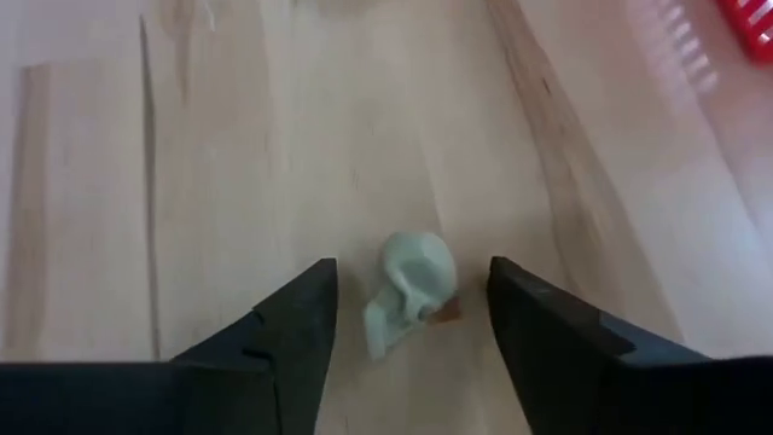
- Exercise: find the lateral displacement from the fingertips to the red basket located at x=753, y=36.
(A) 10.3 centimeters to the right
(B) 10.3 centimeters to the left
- A
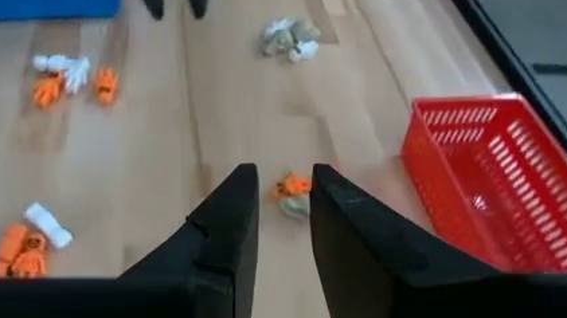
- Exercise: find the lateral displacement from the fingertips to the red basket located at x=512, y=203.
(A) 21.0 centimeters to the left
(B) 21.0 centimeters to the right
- B
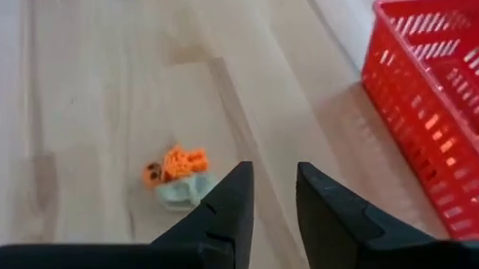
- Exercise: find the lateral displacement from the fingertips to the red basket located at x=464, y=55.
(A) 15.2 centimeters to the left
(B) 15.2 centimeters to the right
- B
